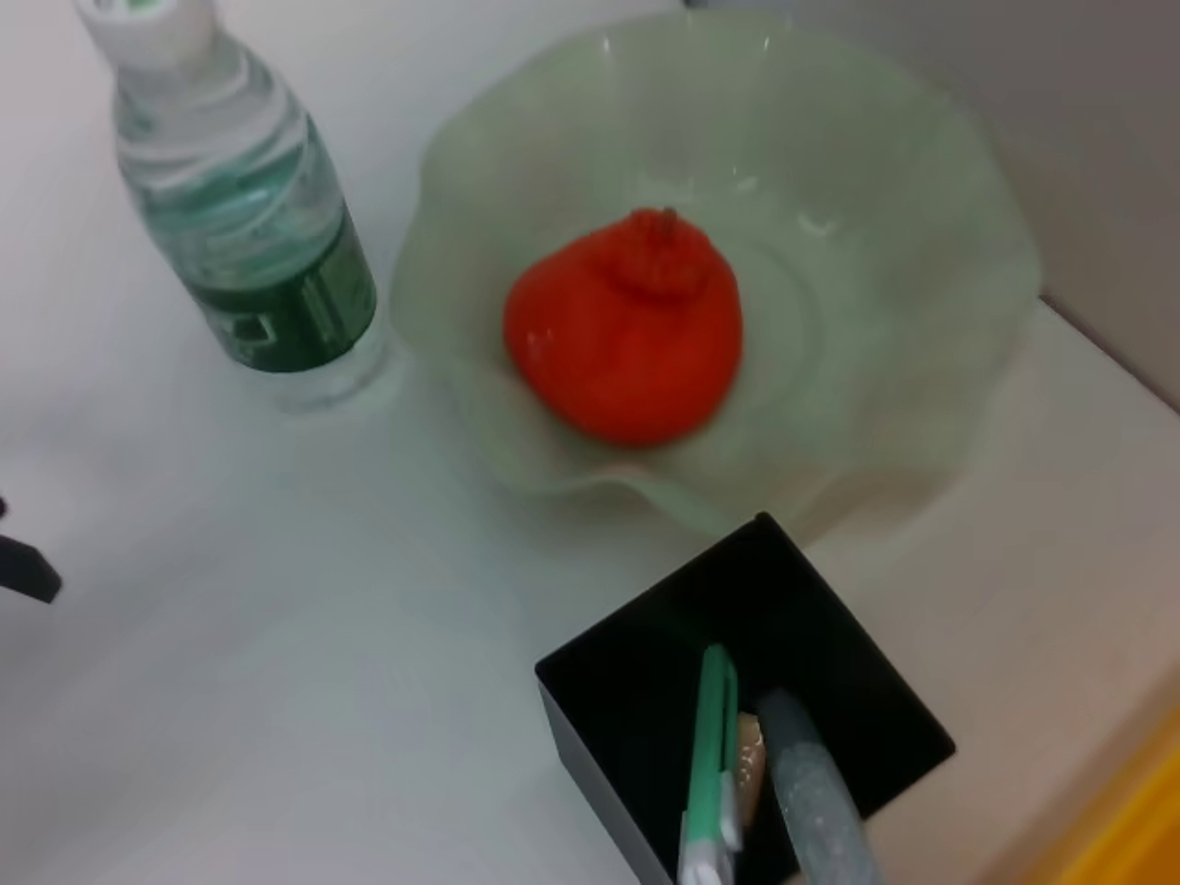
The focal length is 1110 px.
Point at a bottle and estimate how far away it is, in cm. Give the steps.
Pixel: (227, 170)
Edge pixels: (148, 226), (323, 149)
Size in pixels = sqrt((323 - 148)**2 + (226 - 149)**2) = 191 px
Physical size ~ 5.6 cm
Distance from the camera = focal length * physical size / size in pixels = 1110 * 5.6 / 191 = 32.5 cm
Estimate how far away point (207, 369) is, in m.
0.432
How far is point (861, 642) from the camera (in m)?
0.266
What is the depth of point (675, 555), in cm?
39.3
